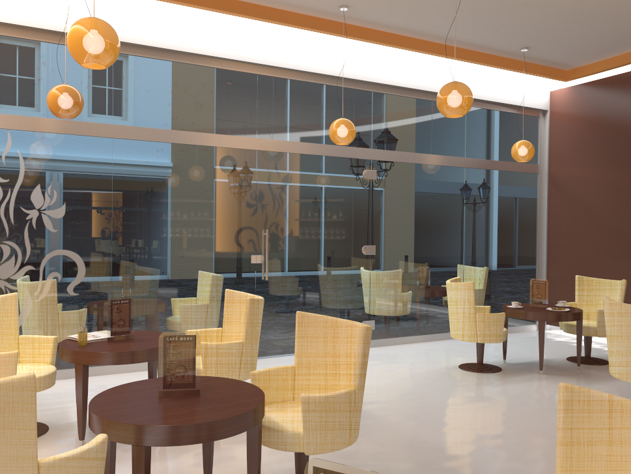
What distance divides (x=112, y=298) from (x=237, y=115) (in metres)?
3.08

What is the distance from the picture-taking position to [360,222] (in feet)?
24.9

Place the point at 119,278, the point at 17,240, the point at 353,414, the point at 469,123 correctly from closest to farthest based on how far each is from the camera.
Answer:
the point at 353,414, the point at 17,240, the point at 119,278, the point at 469,123

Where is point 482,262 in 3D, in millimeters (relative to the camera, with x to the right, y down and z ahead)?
(2508, 381, 8635)

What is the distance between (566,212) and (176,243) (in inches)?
234

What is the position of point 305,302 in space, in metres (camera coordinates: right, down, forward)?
(-0.12, 0.82, 7.23)

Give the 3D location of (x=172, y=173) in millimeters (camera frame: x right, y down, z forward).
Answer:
(-1587, -707, 6414)

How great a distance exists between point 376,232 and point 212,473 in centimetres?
459

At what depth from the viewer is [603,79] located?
832 centimetres

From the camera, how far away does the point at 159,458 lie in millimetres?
3879

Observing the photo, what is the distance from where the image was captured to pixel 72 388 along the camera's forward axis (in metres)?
5.58

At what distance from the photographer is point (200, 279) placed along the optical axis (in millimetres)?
6580

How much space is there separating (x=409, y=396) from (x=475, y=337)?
1.26 meters

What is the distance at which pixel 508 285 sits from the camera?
8892 millimetres

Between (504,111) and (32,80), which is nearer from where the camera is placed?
(32,80)

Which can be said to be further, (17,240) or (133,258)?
(133,258)

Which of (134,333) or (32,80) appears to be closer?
(134,333)

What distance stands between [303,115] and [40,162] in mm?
3044

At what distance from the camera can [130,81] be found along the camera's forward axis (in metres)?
6.19

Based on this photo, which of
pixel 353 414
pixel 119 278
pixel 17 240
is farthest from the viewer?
pixel 119 278

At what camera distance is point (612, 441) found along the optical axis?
190 centimetres

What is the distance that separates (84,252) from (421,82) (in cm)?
488

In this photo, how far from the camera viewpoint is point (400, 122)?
7.88 meters
